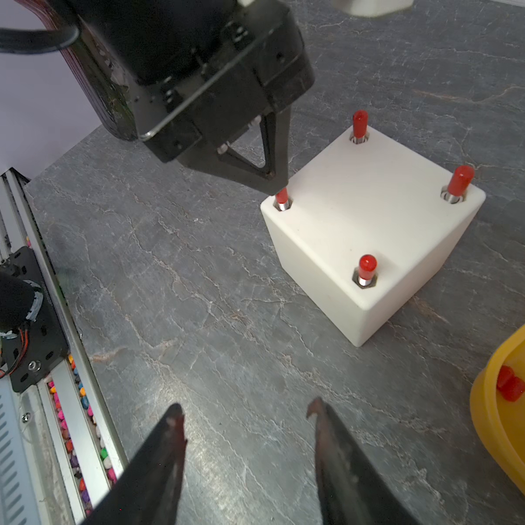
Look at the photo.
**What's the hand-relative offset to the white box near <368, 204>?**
Right 8 cm / up 3 cm / forward 14 cm.

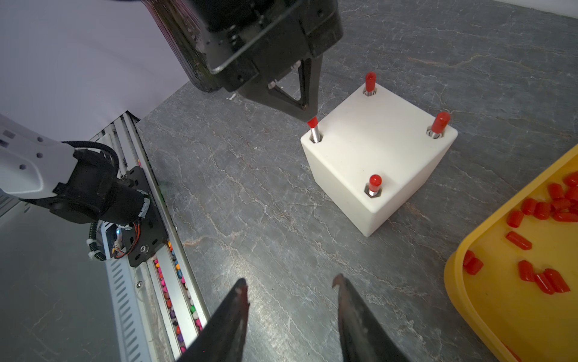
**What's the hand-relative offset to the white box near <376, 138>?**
Right 8 cm / up 3 cm / forward 13 cm.

